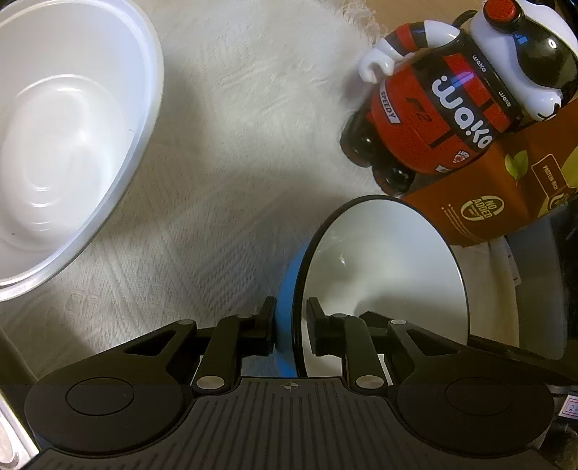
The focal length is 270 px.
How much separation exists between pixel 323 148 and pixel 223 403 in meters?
0.215

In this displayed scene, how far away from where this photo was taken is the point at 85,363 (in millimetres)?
56

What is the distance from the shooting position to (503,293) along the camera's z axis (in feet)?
1.034

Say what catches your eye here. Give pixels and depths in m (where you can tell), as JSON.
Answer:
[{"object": "larger white bowl", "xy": [61, 145]}, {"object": "brown carton", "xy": [506, 195], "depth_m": 0.188}, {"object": "white cloth", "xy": [231, 181], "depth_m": 0.182}]

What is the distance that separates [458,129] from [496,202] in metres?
0.098

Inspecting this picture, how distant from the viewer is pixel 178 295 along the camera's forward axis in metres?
0.147

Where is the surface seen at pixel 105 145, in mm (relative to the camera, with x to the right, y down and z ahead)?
(-121, -62, 141)

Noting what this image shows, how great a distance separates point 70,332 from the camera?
0.356 feet

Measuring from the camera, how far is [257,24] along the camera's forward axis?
6.31 inches

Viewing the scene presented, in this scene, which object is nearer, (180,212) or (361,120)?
(180,212)

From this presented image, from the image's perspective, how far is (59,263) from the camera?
66 mm

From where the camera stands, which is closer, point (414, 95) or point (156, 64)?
point (156, 64)

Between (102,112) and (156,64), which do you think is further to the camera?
(102,112)

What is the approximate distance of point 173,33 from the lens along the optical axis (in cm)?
14.3

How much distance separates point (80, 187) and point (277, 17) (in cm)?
19.2

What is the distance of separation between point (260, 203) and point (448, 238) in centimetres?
22.8

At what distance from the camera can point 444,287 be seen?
6.67 inches

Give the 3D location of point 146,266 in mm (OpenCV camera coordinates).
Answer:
(-83, 15, 142)
